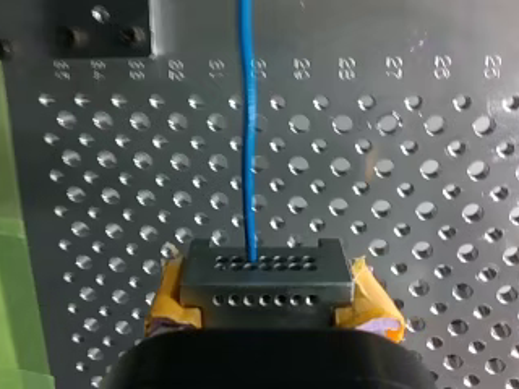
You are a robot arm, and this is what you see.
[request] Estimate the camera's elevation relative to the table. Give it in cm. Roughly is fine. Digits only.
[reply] 23
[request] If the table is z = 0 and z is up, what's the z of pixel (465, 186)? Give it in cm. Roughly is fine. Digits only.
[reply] 0
